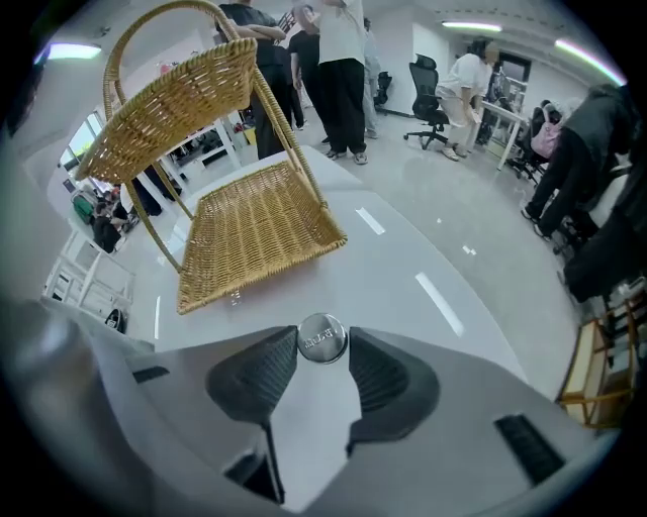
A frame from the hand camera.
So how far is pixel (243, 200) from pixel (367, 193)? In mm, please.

Looks like 255 millimetres.

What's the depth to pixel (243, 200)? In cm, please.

Approximately 28.3 centimetres.

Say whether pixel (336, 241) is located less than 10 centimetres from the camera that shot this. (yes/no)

No

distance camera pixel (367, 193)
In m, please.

0.285 metres or so.

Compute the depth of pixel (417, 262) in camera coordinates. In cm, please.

19.4 centimetres, roughly.

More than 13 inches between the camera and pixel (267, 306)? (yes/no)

No

